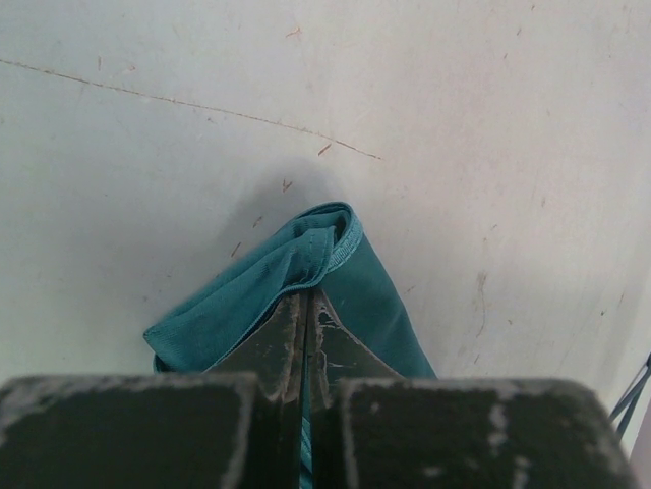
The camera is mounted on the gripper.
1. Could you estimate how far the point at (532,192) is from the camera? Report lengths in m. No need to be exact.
The point at (532,192) sits 0.26 metres from the camera.
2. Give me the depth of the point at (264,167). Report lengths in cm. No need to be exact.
Along the camera's viewing axis, the point at (264,167) is 14 centimetres out.
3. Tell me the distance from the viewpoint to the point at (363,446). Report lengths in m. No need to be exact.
The camera sees the point at (363,446) at a depth of 0.03 metres.
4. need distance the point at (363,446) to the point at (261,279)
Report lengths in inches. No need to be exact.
Going straight from the point at (363,446) to the point at (261,279) covers 4 inches.
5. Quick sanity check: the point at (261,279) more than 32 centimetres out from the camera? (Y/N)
N
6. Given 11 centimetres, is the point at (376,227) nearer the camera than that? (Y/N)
N
